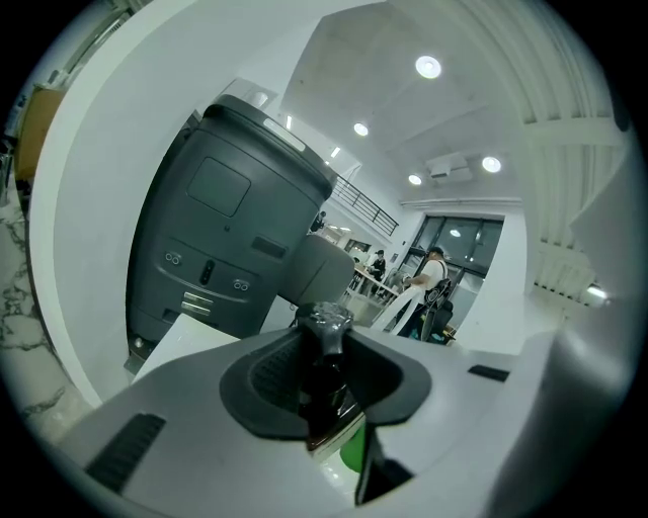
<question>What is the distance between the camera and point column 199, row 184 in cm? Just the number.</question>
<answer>33.3</answer>
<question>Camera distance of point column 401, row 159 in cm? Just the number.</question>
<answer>444.6</answer>
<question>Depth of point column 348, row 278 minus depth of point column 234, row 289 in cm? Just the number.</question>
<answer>33.3</answer>
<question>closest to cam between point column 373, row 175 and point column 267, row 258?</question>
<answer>point column 267, row 258</answer>
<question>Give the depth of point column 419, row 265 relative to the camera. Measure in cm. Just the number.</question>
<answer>499.3</answer>
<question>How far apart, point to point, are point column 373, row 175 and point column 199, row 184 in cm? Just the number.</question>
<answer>666.0</answer>
